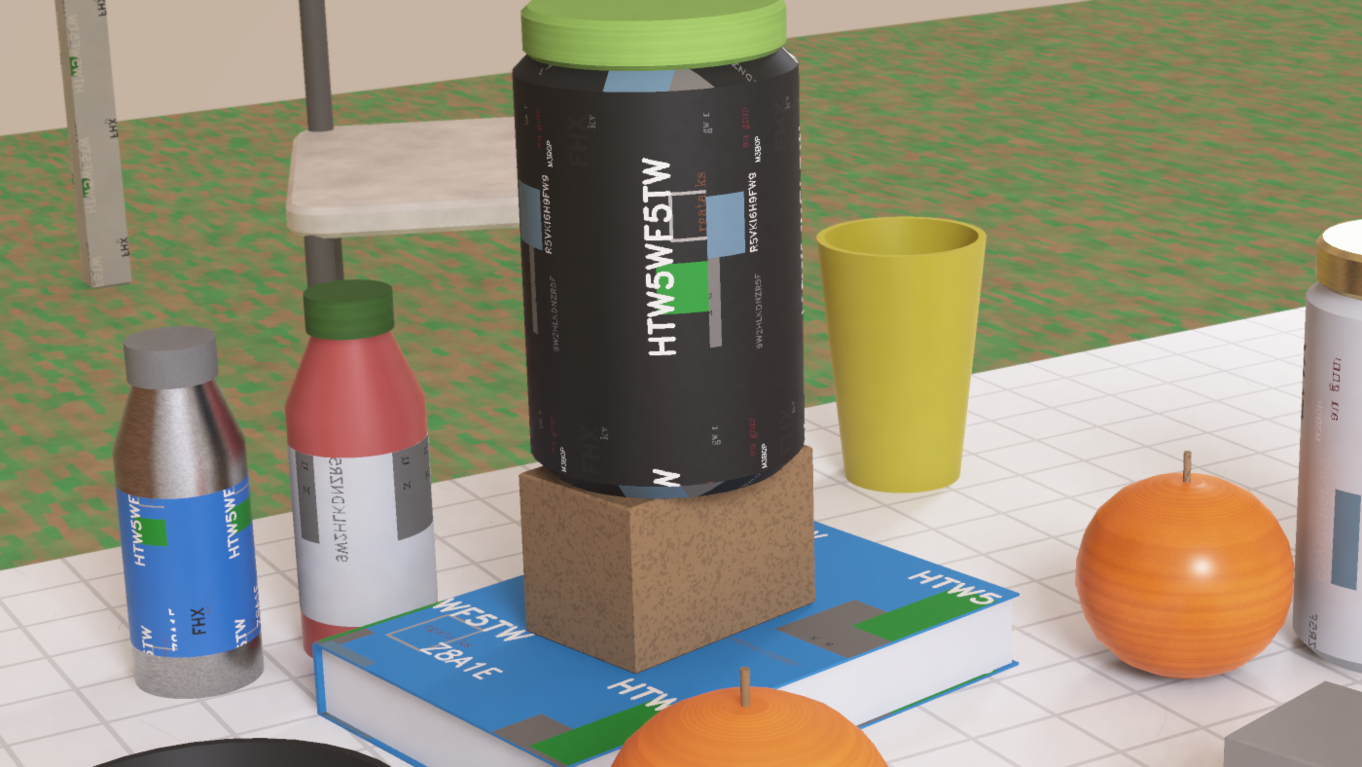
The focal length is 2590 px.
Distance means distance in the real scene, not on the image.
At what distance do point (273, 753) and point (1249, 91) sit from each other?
482.2 cm

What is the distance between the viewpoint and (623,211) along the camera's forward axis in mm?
770

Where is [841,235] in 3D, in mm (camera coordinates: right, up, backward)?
(65, 61, -1057)

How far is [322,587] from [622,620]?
0.422 feet

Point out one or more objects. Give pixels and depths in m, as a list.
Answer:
- jar (661, 242): 0.772 m
- box (663, 564): 0.808 m

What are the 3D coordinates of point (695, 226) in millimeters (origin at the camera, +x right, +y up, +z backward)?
(4, 47, -772)

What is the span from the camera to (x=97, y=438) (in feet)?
10.900

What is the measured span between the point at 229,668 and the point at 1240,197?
3.750 metres

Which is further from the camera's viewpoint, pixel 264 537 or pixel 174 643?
pixel 264 537

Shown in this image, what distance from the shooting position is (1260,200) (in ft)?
14.420

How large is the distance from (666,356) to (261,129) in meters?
4.584

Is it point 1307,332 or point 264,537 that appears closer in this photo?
point 1307,332

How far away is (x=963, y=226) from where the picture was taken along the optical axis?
1.051 metres

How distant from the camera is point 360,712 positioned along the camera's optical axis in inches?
32.83

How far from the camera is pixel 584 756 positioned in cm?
75.4

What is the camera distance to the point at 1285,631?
89.5 centimetres

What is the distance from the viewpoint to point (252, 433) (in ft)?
10.901

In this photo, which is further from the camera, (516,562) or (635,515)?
(516,562)
